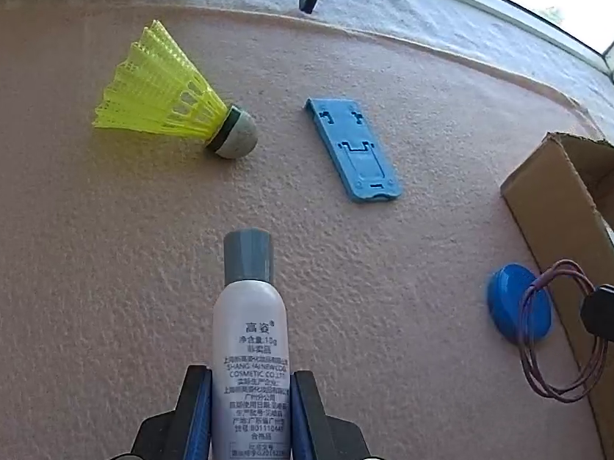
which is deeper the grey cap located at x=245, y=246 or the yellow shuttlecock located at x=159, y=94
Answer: the yellow shuttlecock
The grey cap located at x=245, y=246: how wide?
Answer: about 1.4 centimeters
